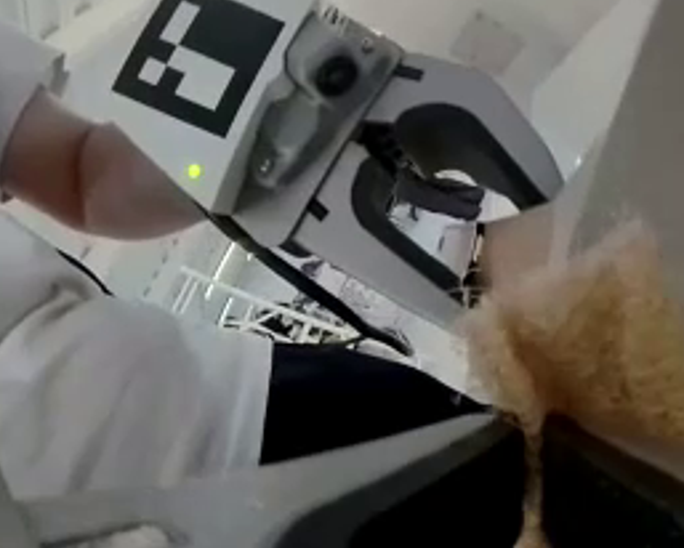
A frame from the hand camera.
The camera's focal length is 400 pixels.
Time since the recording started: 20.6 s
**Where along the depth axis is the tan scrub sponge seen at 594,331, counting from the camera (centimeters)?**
10

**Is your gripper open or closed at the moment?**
It looks nearly closed, with only a narrow gap between the dark tips.

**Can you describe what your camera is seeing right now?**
A tan, fibrous-looking item is at the lower right, by the dark tips of a gripper. Behind it, a person in a light-coloured top has an arm beside a grey and white device with a black-and-white square marker, a camera lens and a small green light. The background is a bright, mostly white space with some white rails or racks.

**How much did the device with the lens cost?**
Can't tell from the photo.

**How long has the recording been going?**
20.6 seconds

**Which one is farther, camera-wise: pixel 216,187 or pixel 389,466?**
pixel 216,187

